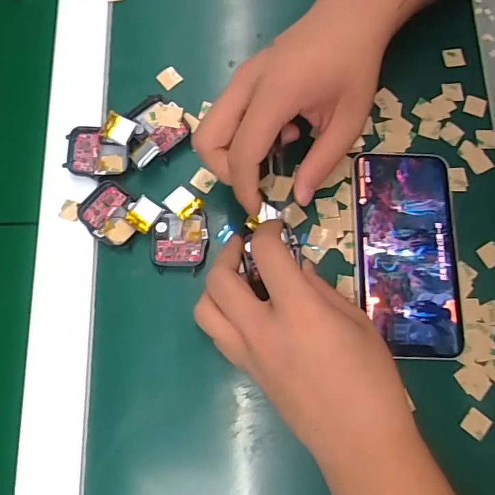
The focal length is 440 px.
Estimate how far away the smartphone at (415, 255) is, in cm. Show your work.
Edge pixels: (397, 153), (414, 357)
Physical size parallel to the image plane ≈ 14.5 cm
Size in pixels = sqrt((414 - 397)^2 + (357 - 153)^2) = 205 px
Distance from the camera = focal length * physical size / size in pixels = 440 * 14.5 / 205 = 31.1 cm
